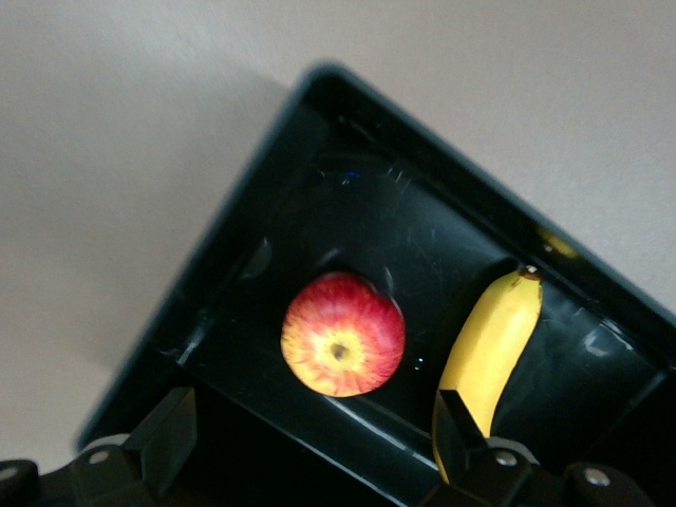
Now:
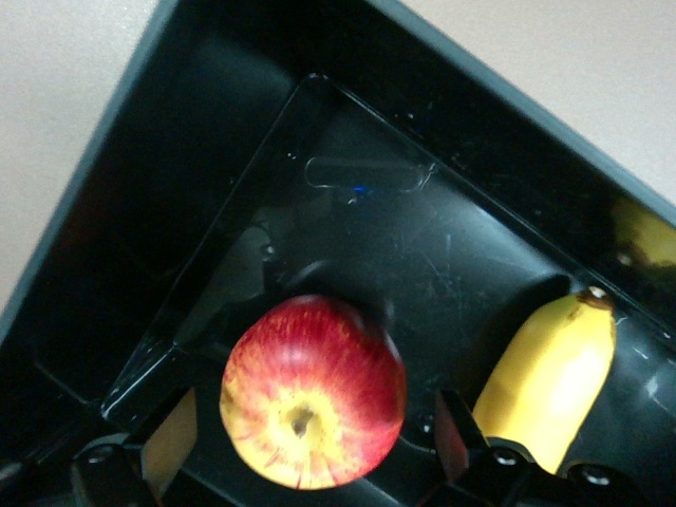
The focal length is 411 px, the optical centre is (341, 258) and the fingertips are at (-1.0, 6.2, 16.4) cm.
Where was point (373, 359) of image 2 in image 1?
[385, 310]
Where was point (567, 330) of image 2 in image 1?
[510, 294]
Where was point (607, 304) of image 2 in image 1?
[537, 277]
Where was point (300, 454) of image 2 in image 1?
[338, 372]
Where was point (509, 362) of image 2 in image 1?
[474, 318]
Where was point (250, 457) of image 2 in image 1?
[304, 375]
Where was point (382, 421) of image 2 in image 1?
[391, 349]
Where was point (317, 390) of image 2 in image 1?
[350, 330]
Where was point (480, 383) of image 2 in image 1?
[455, 333]
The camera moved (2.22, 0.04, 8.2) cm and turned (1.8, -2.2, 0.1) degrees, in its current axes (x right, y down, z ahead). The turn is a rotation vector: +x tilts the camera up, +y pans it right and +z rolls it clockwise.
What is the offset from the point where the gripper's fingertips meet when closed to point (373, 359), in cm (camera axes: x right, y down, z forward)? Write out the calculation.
Match in image 1: (385, 310)
Lens distortion: small
With the camera's turn undone = (385, 310) rotated by (-1.8, 2.2, -0.1) degrees = (401, 323)
Parallax in y = 323 − 359 = -36 px
Pixels from centre = 323 − 258 = 65 px
Depth = (focal length × move down − pixels from centre × move ahead) ÷ parallax = (411 × 0.04 − 65 × 8.2) ÷ (-36) = (16.44 − 533) ÷ (-36) = -516.56 ÷ (-36) = 14.3 cm
Right of the camera = (x − centre x) × depth ÷ focal length = (373 − 341) × 14.3 ÷ 411 = 1.1 cm
Down from the camera = (y − centre y) × depth ÷ focal length = (359 − 258) × 14.3 ÷ 411 = 3.5 cm
Offset = (right, down, depth) − fingertips = (1.1, 3.5, 14.3) − (-1.0, 6.2, 16.4) = (2.1, -2.7, -2.1) cm
If I closed now, would that point be between the fingertips? no
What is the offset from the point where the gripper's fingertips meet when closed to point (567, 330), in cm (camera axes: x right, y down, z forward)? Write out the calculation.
Match in image 1: (510, 294)
Lens distortion: small
With the camera's turn undone = (510, 294) rotated by (-1.8, 2.2, -0.1) degrees = (529, 307)
Parallax in x = 529 − 567 = -38 px
Pixels from centre = 529 − 341 = 188 px
Depth = (focal length × move right − pixels from centre × move ahead) ÷ parallax = (411 × 2.22 − 188 × 8.2) ÷ (-38) = (912.42 − 1541.6) ÷ (-38) = -629.18 ÷ (-38) = 16.6 cm
Right of the camera = (x − centre x) × depth ÷ focal length = (567 − 341) × 16.6 ÷ 411 = 9.1 cm
Down from the camera = (y − centre y) × depth ÷ focal length = (330 − 258) × 16.6 ÷ 411 = 2.9 cm
Offset = (right, down, depth) − fingertips = (9.1, 2.9, 16.6) − (-1.0, 6.2, 16.4) = (10.1, -3.3, 0.2) cm
If I closed now, would that point be between the fingertips? no
